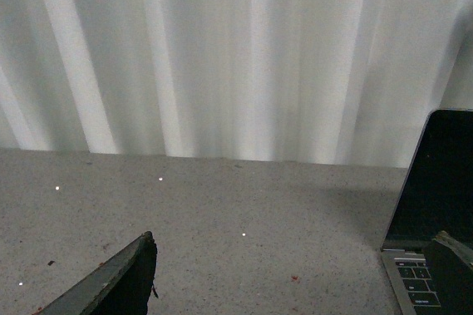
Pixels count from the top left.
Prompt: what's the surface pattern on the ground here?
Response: It's a grey-brown speckled surface with scattered small white and dark flecks.

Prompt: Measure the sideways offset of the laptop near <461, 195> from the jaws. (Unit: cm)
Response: right 22.0

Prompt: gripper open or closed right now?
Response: It's open, with the two fingers wide apart at the bottom left and right.

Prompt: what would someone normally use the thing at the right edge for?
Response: It's a laptop, normally used for computing tasks like typing, browsing and running software.

